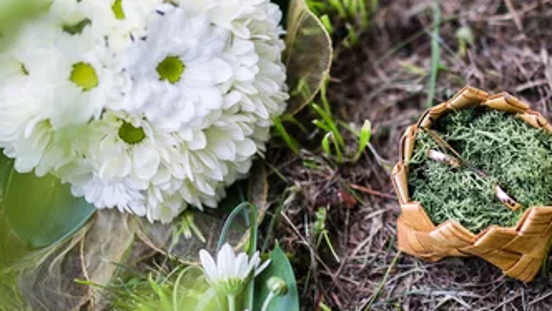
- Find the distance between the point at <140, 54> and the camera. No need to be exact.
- Looks like 62 cm.
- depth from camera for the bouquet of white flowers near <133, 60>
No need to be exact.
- Roughly 62 cm from the viewpoint.
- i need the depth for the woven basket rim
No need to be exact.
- Looks like 65 cm.
